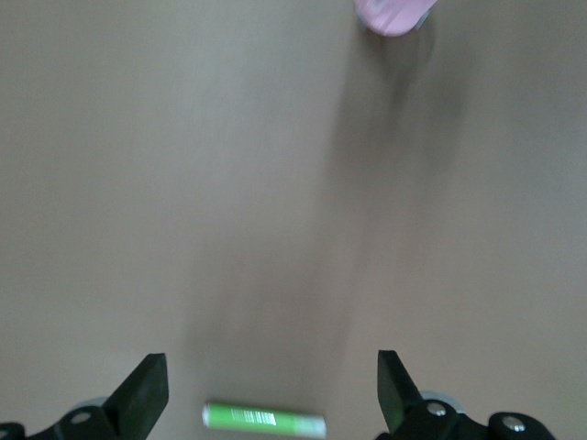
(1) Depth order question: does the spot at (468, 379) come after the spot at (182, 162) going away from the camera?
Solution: Yes
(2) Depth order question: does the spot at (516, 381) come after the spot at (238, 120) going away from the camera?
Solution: Yes
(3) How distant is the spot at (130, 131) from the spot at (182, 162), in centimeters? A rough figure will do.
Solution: Around 6 cm
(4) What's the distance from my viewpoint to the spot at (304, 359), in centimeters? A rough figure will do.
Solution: Around 39 cm
